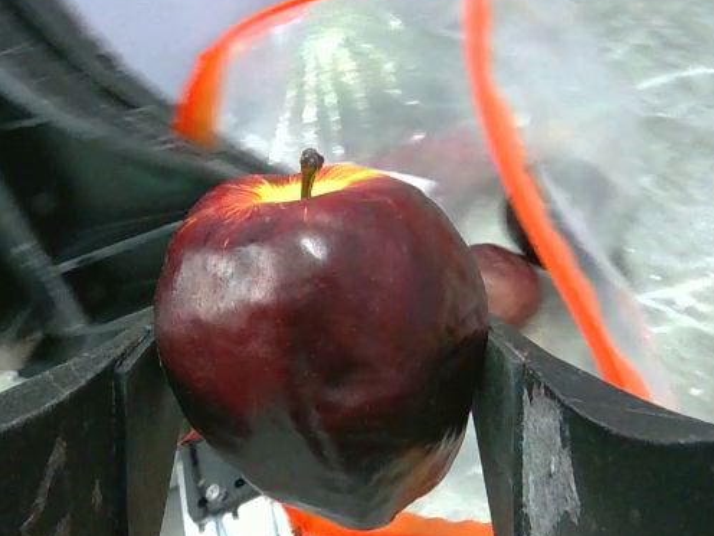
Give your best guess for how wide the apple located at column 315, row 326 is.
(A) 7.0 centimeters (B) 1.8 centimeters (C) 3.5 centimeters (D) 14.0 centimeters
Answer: (A)
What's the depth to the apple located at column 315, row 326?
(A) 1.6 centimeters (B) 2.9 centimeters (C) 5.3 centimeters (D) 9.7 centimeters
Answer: (D)
